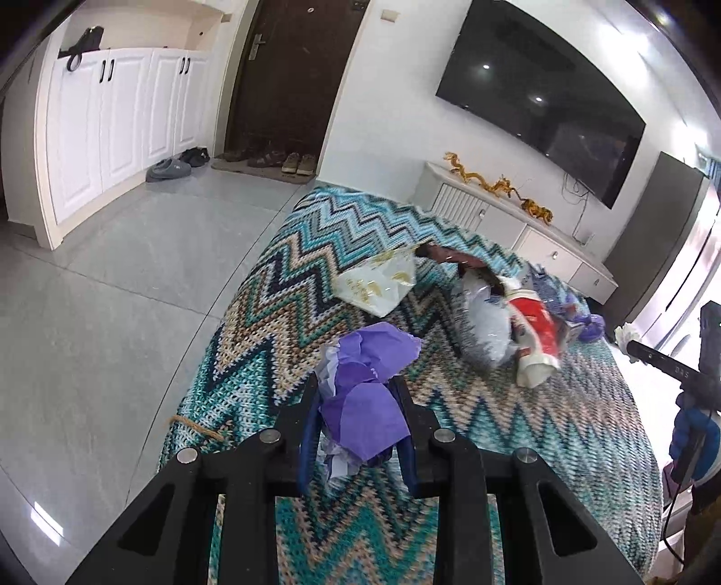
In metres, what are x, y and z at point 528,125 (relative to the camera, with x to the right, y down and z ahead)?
(1.009, -1.101, 1.101)

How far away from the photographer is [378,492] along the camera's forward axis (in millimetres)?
133

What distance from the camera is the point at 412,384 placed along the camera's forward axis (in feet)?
0.639

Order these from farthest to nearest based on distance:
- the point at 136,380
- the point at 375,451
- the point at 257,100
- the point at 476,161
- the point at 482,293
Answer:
the point at 257,100
the point at 476,161
the point at 136,380
the point at 482,293
the point at 375,451

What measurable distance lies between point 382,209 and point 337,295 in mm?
254

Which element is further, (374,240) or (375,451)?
(374,240)

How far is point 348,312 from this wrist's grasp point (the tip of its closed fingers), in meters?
0.102

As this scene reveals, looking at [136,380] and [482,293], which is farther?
[136,380]

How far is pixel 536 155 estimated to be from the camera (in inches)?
49.26

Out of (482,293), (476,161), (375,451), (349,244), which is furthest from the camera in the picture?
(476,161)

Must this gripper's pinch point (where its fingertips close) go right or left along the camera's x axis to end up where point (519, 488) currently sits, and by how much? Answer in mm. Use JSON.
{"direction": "right", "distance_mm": 41}

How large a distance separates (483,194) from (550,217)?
0.604 metres

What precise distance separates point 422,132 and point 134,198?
5.569 feet

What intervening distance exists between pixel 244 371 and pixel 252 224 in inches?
46.54

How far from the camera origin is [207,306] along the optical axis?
770 millimetres

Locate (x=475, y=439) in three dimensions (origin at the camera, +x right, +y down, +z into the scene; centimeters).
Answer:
(8.7, 9.2, 17.3)

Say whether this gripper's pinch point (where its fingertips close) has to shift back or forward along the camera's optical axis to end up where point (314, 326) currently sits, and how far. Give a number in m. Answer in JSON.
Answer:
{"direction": "forward", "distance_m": 0.075}

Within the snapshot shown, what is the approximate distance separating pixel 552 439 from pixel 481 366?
10.5 cm

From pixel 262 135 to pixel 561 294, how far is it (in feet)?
7.539

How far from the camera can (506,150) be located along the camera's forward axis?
1.264m

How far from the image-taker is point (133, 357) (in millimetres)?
563

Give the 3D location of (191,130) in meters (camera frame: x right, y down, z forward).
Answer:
(-1.243, -1.388, 1.479)

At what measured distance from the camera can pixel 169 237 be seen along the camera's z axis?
95.4cm

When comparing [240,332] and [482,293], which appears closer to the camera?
[240,332]

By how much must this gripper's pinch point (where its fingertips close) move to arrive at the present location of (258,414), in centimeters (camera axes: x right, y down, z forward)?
(-5.6, 2.3, 1.5)

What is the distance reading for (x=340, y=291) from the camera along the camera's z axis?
0.697ft

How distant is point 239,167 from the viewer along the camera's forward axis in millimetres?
1680
